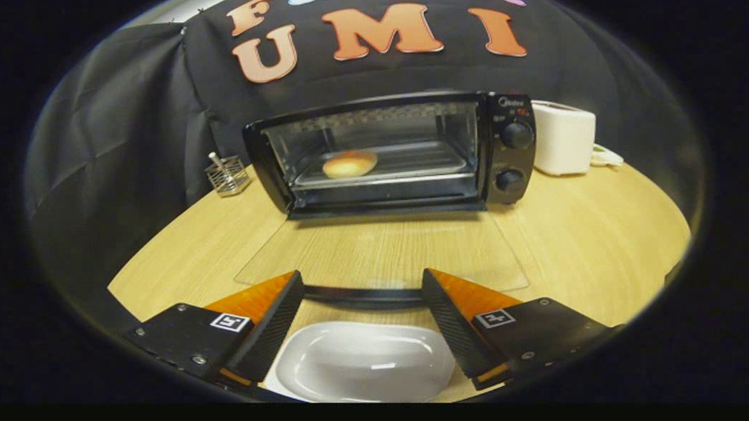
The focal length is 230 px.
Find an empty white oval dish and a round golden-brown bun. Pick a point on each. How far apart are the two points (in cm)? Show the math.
Empty white oval dish: pixel (366, 360), depth: about 15.1 cm
Round golden-brown bun: pixel (349, 163), depth: about 35.8 cm
Gap in the image plane: about 22.0 cm
Depth gap = 35.8 - 15.1 = 20.7 cm
Total distance = sqrt(gap in the image plane^2 + depth gap^2) = sqrt(22.0^2 + 20.7^2) = 30.2 cm
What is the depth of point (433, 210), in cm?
31.0
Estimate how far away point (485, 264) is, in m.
0.229
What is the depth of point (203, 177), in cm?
104.2
